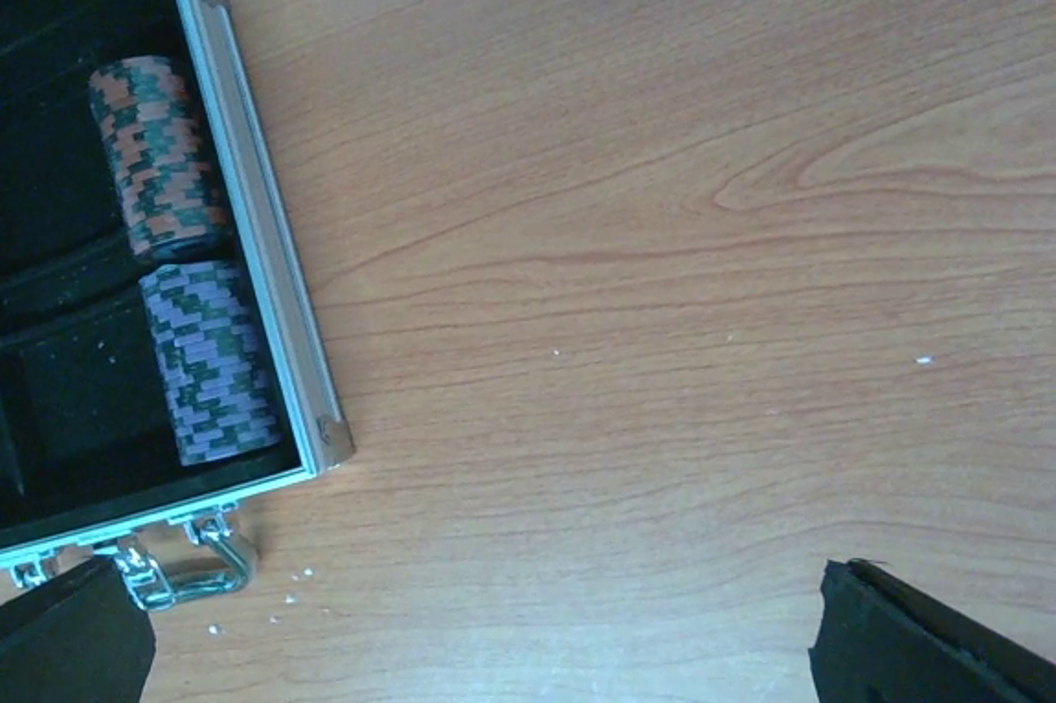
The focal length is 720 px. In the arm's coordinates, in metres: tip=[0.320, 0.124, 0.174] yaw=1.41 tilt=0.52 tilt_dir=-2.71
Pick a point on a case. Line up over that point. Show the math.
Case: pixel (24, 417)
Spot straight below the gripper: (623, 431)
Gap right in the picture ≈ -0.262 m
Gap up in the picture ≈ -0.006 m
Picture right, in the arm's axes = (cos(yaw), sin(yaw)) = (cos(1.41), sin(1.41)) = (0.160, 0.987)
Picture up, in the arm's axes = (-sin(yaw), cos(yaw)) = (-0.987, 0.160)
Move = gap right × picture right + gap up × picture up = -0.262 × (0.160, 0.987) + (-0.006) × (-0.987, 0.160) = (-0.036, -0.260) m
Target = tip + move = (0.320, 0.124) + (-0.036, -0.260) = (0.284, -0.136) m
Distance to move = √((-0.036)² + (-0.260)²) = 0.262 m
Lined up before the move (within 0.02 m)? 0.262 ≥ 0.02, so no
